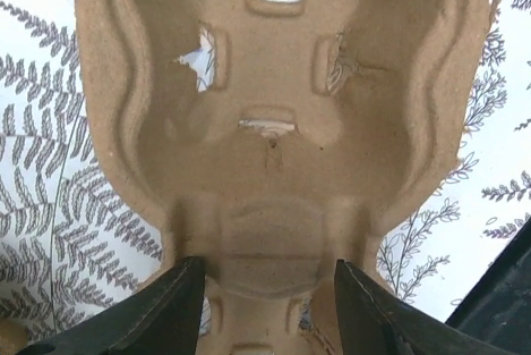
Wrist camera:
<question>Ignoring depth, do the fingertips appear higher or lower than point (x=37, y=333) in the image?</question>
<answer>Higher.</answer>
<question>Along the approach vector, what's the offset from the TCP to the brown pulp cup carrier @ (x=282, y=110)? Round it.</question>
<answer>Approximately 5 cm.</answer>
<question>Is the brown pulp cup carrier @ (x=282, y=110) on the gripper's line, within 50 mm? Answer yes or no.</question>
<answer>Yes.</answer>
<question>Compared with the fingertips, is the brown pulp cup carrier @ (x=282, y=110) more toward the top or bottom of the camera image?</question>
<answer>Top.</answer>
